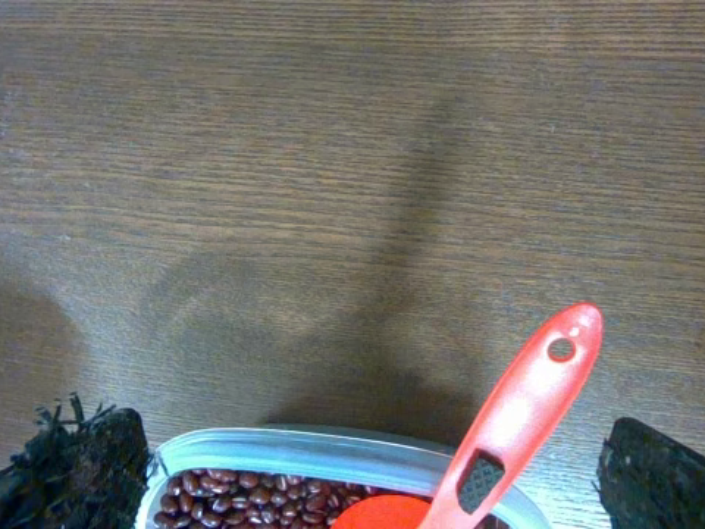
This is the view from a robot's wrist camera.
### you're the gripper. is the scoop at pixel 533,396 less than 8 cm from your fingertips?
yes

